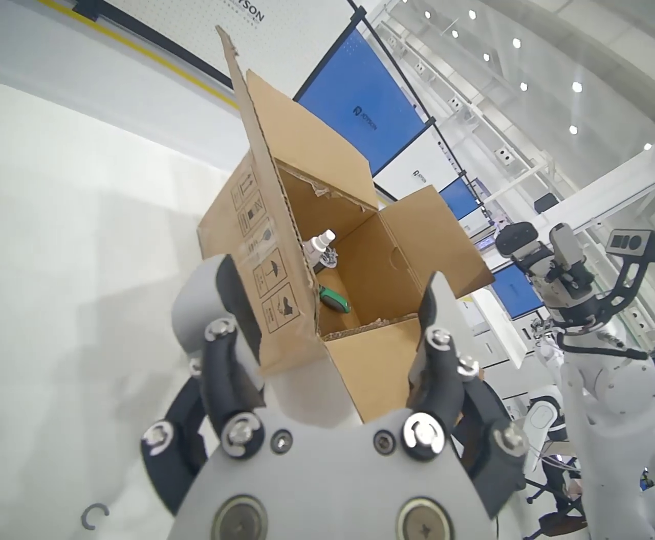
depth of the spot at pixel <553, 125>: 490 centimetres
estimated depth of the spot at pixel <295, 26>: 172 centimetres
the spot at pixel <167, 17>-to-spot at pixel <360, 50> depth gap: 51 centimetres
